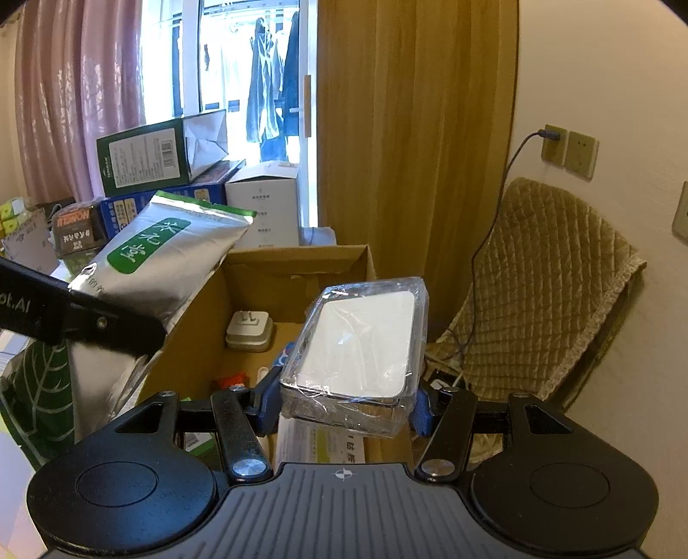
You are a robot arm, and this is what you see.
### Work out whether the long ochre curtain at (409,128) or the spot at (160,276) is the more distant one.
It would be the long ochre curtain at (409,128).

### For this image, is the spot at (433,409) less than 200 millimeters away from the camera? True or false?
true

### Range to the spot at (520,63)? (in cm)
It's roughly 54.8 centimeters from the lens.

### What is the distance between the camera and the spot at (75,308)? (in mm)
The depth is 99 millimeters.

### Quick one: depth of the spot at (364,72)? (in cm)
Roughly 56.7 centimeters.

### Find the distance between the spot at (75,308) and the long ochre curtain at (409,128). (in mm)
Roughly 724 millimeters in a straight line.

